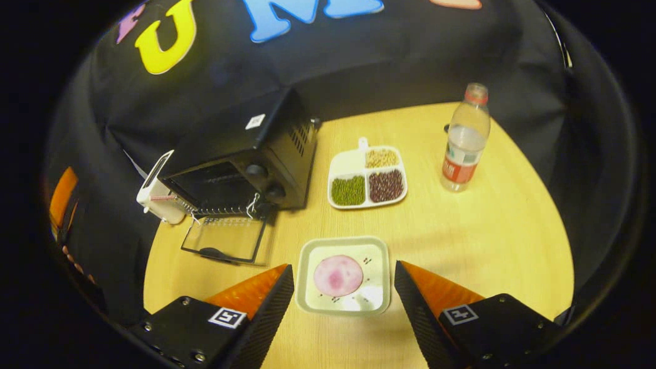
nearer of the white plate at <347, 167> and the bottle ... the bottle
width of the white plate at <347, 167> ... 155 mm
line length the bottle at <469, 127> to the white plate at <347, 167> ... 265 mm
